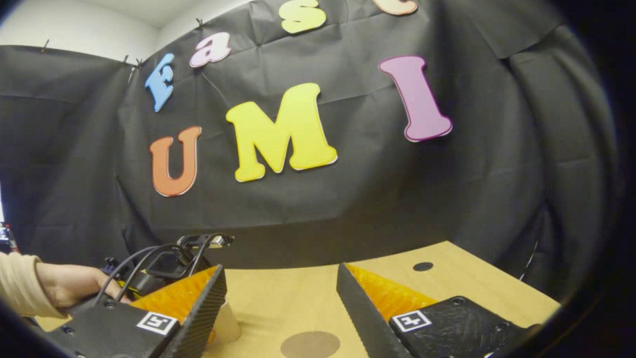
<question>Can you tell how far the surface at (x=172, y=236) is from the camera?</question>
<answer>77.5cm.</answer>
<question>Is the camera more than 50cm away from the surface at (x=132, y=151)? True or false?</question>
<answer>True.</answer>
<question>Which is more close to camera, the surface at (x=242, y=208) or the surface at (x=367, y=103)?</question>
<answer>The surface at (x=367, y=103).</answer>
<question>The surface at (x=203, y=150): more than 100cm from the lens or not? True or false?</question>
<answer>False.</answer>
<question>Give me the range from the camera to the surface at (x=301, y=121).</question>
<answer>69.5cm.</answer>
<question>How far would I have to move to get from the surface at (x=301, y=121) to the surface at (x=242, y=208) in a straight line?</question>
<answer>38.0cm.</answer>
